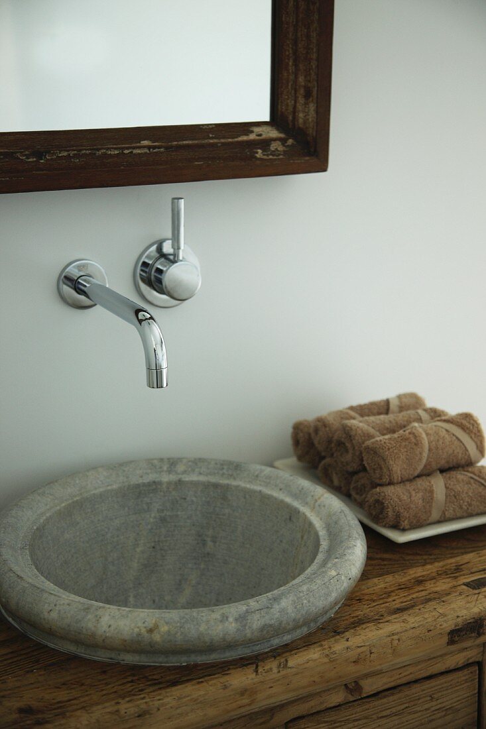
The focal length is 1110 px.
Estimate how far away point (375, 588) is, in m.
1.18
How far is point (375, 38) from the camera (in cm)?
138.3
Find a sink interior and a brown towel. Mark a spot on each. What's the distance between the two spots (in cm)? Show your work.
Sink interior: at (174, 545), depth ≈ 129.5 cm
Brown towel: at (425, 449), depth ≈ 128.2 cm
Difference across the image ≈ 31.3 cm
Depth difference = 129.5 − 128.2 = 1.3 cm
Distance = √(difference across the image² + depth difference²) = √(31.3² + 1.3²) = 31.3 cm
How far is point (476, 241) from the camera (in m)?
1.53
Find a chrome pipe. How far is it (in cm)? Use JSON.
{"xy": [134, 319], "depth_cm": 112.3}
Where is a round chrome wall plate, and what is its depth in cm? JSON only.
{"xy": [147, 268], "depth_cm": 130.2}
